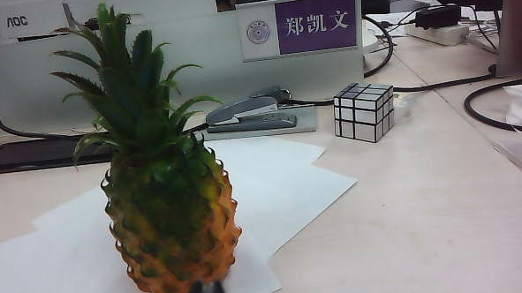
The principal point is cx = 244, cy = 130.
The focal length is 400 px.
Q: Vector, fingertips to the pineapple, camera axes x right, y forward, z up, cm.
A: (-4.2, 17.7, -1.2)
